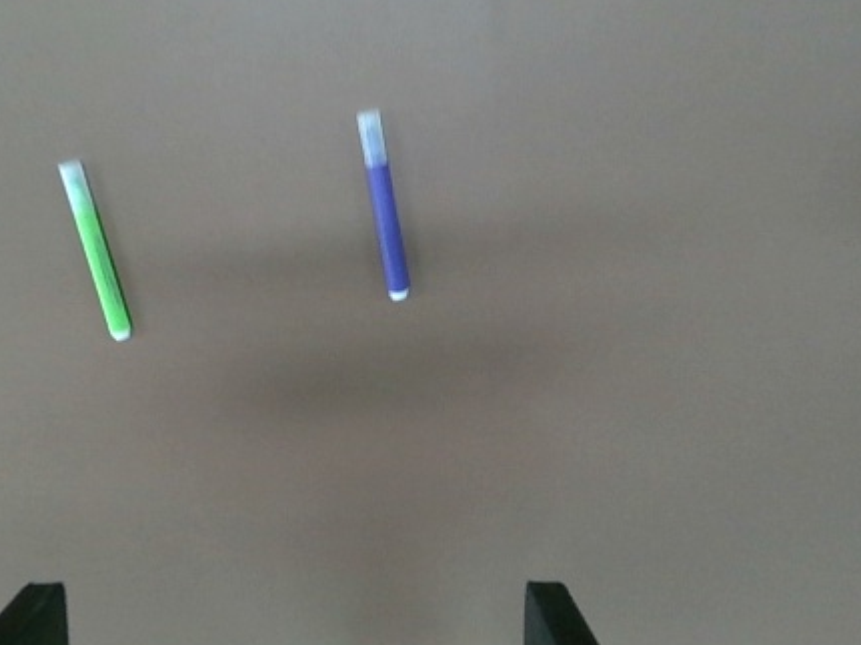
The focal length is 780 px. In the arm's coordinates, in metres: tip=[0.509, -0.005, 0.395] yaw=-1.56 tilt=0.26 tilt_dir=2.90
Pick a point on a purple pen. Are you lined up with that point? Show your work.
Purple pen: pixel (387, 207)
Spot straight below the gripper: (368, 203)
Error right in the picture ≈ 0.013 m
Error up in the picture ≈ -0.002 m
Picture right, in the arm's axes = (cos(yaw), sin(yaw)) = (cos(-1.56), sin(-1.56)) = (0.011, -1.000)
Picture up, in the arm's axes = (-sin(yaw), cos(yaw)) = (1.000, 0.011)
Move = error right × picture right + error up × picture up = 0.013 × (0.011, -1.000) + (-0.002) × (1.000, 0.011) = (-0.002, -0.013) m
Target = tip + move = (0.509, -0.005) + (-0.002, -0.013) = (0.507, -0.018) m
Distance to move = √((-0.002)² + (-0.013)²) = 0.013 m
Lined up (within 0.02 m)? 0.013 < 0.02, so yes
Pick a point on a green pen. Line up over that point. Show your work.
Green pen: pixel (95, 249)
Spot straight below the gripper: (368, 203)
Error right in the picture ≈ -0.196 m
Error up in the picture ≈ -0.030 m
Picture right, in the arm's axes = (cos(yaw), sin(yaw)) = (cos(-1.56), sin(-1.56)) = (0.011, -1.000)
Picture up, in the arm's axes = (-sin(yaw), cos(yaw)) = (1.000, 0.011)
Move = error right × picture right + error up × picture up = -0.196 × (0.011, -1.000) + (-0.030) × (1.000, 0.011) = (-0.032, 0.196) m
Target = tip + move = (0.509, -0.005) + (-0.032, 0.196) = (0.477, 0.191) m
Distance to move = √((-0.032)² + 0.196²) = 0.199 m
Lined up before moving (within 0.02 m)? 0.199 ≥ 0.02, so no
